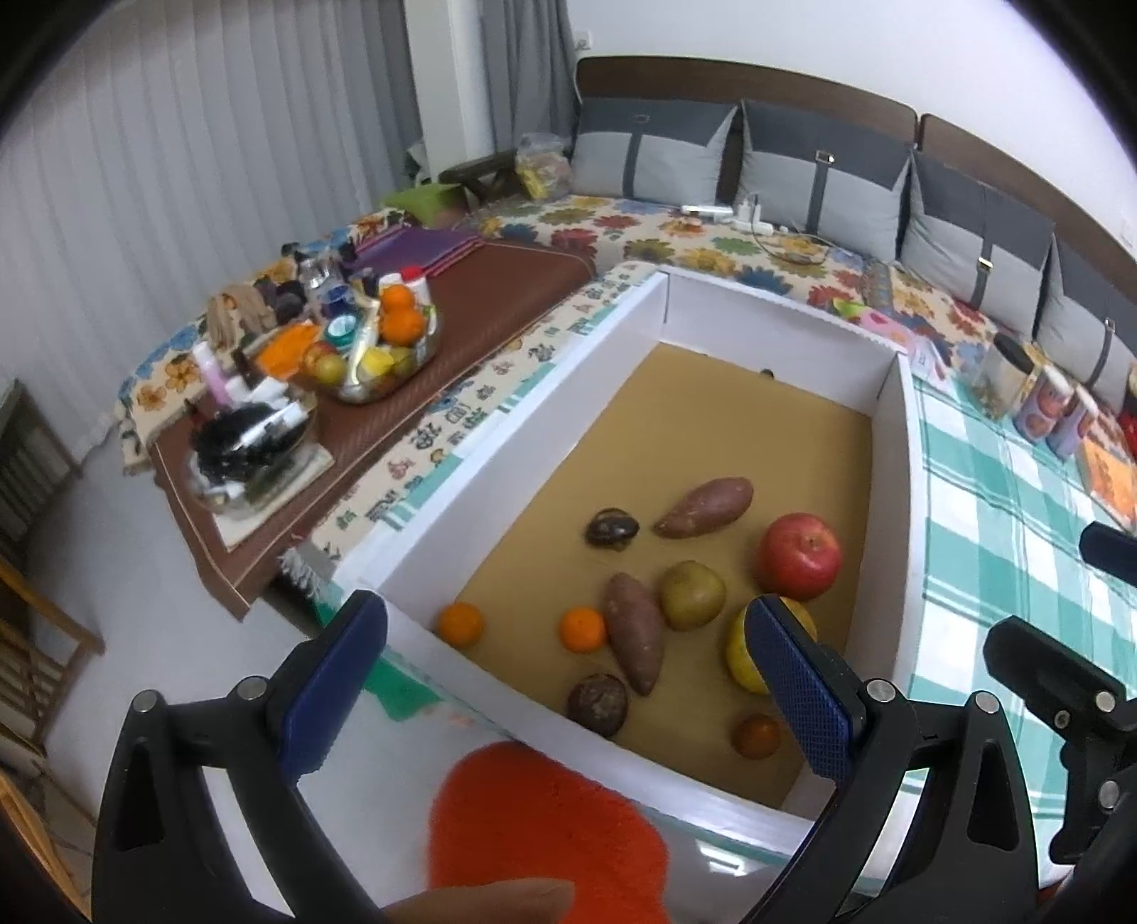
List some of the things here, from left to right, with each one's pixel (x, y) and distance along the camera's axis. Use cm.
- yellow fruit: [330, 369], 56.3 cm
- yellow fruit: [376, 362], 56.8 cm
- small orange fruit: [394, 298], 64.9 cm
- small orange fruit: [403, 327], 61.2 cm
- small orange fruit: [460, 625], 29.1 cm
- small orange fruit: [581, 630], 28.3 cm
- brown round fruit: [598, 703], 25.0 cm
- purple sweet potato: [634, 622], 27.5 cm
- gray cushion: [669, 151], 111.5 cm
- purple sweet potato: [716, 504], 33.5 cm
- yellow fruit: [742, 669], 24.9 cm
- brown round fruit: [757, 736], 22.1 cm
- red apple: [799, 557], 27.3 cm
- white shallow box: [806, 349], 43.4 cm
- gray cushion: [841, 183], 89.0 cm

